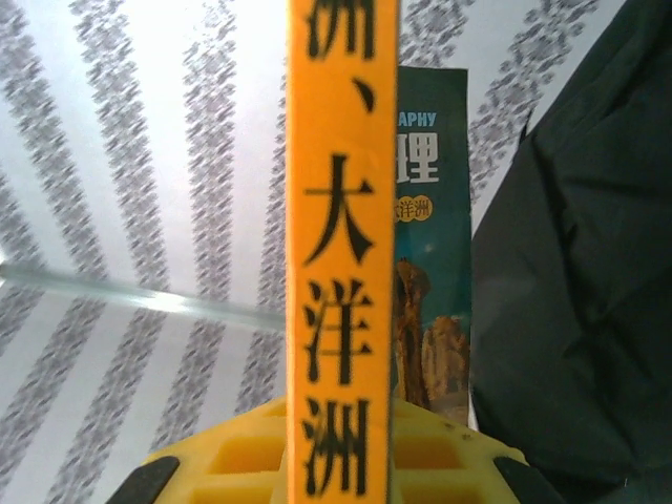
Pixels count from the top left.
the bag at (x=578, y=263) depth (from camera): 31.4 centimeters
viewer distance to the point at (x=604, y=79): 29.9 centimeters
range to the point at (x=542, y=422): 33.8 centimeters
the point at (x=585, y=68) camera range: 32.2 centimeters
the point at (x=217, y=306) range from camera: 95.8 centimeters
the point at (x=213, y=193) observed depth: 72.0 centimeters
